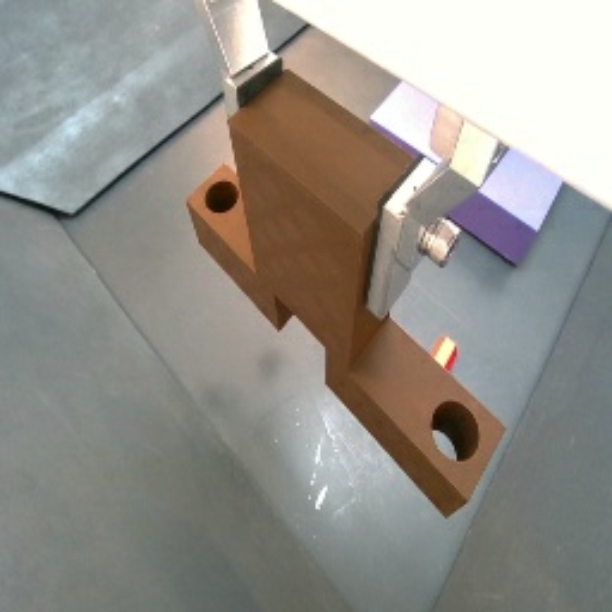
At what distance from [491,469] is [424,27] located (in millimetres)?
384

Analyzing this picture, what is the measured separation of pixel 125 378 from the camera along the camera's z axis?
0.365 m

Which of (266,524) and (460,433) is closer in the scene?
(460,433)

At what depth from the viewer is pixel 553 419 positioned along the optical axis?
35.7cm

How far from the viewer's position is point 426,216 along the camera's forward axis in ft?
0.324

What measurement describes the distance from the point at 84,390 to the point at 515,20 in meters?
0.363

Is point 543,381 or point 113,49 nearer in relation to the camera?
point 543,381

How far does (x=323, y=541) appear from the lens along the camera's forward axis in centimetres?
34.5

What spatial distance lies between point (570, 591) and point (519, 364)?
0.187 m

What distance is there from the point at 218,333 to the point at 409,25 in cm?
38.9

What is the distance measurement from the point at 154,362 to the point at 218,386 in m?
0.073

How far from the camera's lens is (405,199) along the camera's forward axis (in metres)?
0.100

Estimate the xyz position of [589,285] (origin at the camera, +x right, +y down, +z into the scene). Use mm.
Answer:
(341, -18, 435)

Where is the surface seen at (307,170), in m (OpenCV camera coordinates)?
(0.002, -0.030, 0.111)

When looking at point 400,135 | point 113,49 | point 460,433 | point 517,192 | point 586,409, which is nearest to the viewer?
point 460,433

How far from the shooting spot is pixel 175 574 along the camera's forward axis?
0.853ft

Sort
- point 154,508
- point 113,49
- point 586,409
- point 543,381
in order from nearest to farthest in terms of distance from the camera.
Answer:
point 154,508 < point 586,409 < point 543,381 < point 113,49

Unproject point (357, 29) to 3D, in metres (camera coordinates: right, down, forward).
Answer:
(0.012, -0.042, 0.075)

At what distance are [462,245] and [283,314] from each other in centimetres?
36.2

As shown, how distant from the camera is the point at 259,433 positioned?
387 mm

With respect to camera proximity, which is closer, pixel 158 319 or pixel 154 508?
pixel 154 508

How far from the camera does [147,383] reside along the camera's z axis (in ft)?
1.235

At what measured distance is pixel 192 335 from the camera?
0.433 metres
